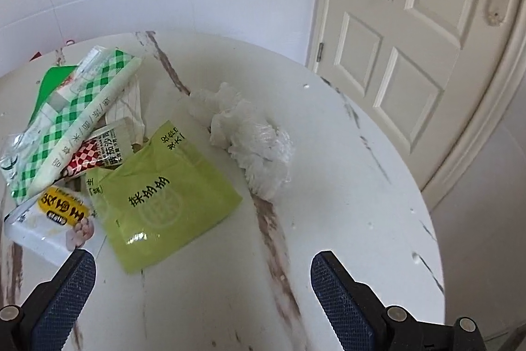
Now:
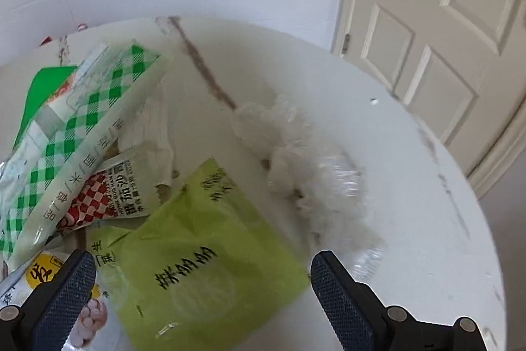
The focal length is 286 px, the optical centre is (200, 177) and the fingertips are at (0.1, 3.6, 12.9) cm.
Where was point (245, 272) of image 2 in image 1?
[190, 194]
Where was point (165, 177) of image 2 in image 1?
[138, 140]
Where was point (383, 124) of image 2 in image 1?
[315, 102]
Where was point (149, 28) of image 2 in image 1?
[129, 40]
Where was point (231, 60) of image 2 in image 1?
[193, 63]
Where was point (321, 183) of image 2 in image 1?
[244, 133]
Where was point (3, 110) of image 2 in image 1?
[13, 104]
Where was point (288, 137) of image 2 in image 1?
[223, 108]
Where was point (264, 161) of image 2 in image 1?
[209, 127]
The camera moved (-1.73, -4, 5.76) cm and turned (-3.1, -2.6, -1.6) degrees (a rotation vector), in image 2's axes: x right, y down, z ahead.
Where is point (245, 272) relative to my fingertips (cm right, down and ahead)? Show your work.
Match in image 1: (190, 194)
Lens distortion: small
Without the rotation = (190, 194) rotated by (3.1, 2.6, 1.6) degrees = (203, 178)
Parallax in y = 178 - 272 = -94 px
Pixels from centre = 178 - 177 = 1 px
Depth = (focal length * move down - pixels from centre * move ahead) / parallax = (286 * (-4) - 1 * 5.76) / (-94) = (-1144 - 5.76) / (-94) = -1149.76 / (-94) = 12.2 cm
Right of the camera ≈ 2.0 cm
Down from the camera ≈ 4.3 cm
From the fingertips = (right, down, depth) - fingertips = (2.0, 4.3, 12.2) - (0.1, 3.6, 12.9) = (1.9, 0.7, -0.7) cm
Between the fingers? yes
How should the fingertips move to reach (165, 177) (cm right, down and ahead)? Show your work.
Match in image 1: (138, 140)
Lens distortion: small
Without the rotation = (138, 140) rotated by (3.1, 2.6, 1.6) degrees = (152, 123)
Parallax in y = 123 - 177 = -54 px
Pixels from centre = 123 - 177 = -54 px
Depth = (focal length * move down - pixels from centre * move ahead) / parallax = (286 * (-4) - (-54) * 5.76) / (-54) = (-1144 - (-311.04)) / (-54) = -832.96 / (-54) = 15.4 cm
Right of the camera = (x - centre x) * depth / focal length = (165 - 200) * 15.4 / 286 = -1.9 cm
Down from the camera = (y - centre y) * depth / focal length = (177 - 177) * 15.4 / 286 = 0.0 cm
From the fingertips = (right, down, depth) - fingertips = (-1.9, 0.0, 15.4) - (0.1, 3.6, 12.9) = (-2.0, -3.6, 2.5) cm
Between the fingers? no
